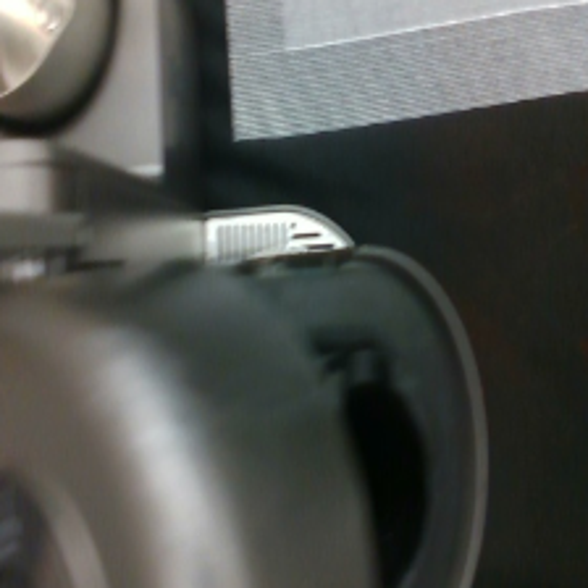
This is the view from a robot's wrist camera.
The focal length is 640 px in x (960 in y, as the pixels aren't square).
**The surface at (114, 87) and the surface at (479, 363): which one is nearer to the camera? Tell me briefly.**
The surface at (114, 87) is closest.

**Which sits in front relative to the camera, the surface at (45, 40) or the surface at (492, 528)? Tell me briefly.**
The surface at (45, 40) is closest.

**The surface at (69, 135) or the surface at (30, 200): which one is nearer the camera? Tell me briefly.**
The surface at (30, 200) is in front.

**how far apart the surface at (45, 40) and the surface at (492, 528)
Answer in inches. Tell me briefly.**
Close to 14.7 inches.

**What is the depth value of the surface at (568, 61)? Answer in inches. Tell me briefly.**
The surface at (568, 61) sits about 18.4 inches away.

